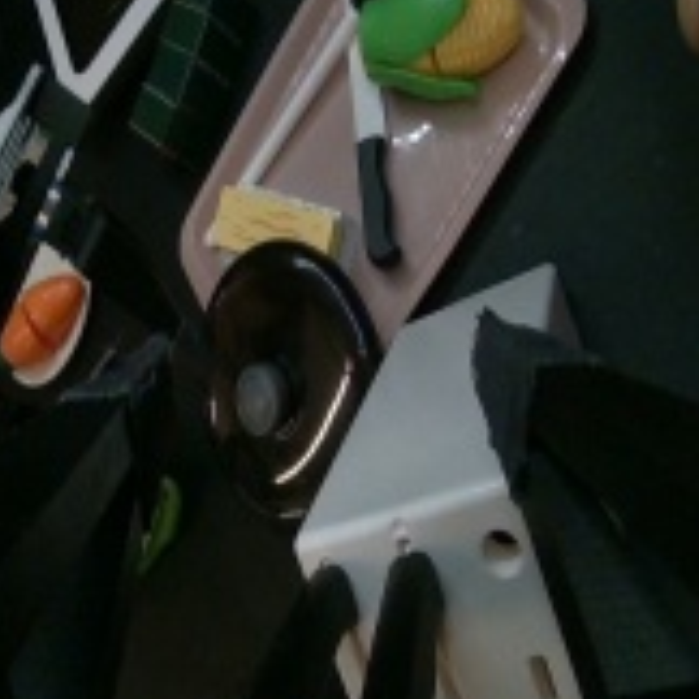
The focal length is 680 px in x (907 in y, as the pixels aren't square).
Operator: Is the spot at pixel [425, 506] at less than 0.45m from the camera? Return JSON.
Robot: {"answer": true}
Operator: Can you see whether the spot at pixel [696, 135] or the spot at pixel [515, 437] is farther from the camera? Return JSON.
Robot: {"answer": "spot at pixel [696, 135]"}
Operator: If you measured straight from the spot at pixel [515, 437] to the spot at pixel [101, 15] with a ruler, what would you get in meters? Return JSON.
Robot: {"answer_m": 0.422}
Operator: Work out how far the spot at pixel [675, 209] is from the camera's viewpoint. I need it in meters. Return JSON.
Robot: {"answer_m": 0.287}
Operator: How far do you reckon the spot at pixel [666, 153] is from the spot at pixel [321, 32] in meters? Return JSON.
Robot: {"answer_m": 0.193}
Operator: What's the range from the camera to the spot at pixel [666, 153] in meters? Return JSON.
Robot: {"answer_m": 0.292}
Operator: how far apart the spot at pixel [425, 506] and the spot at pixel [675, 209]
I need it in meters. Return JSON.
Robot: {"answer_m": 0.168}
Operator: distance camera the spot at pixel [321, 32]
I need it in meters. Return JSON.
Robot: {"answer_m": 0.388}
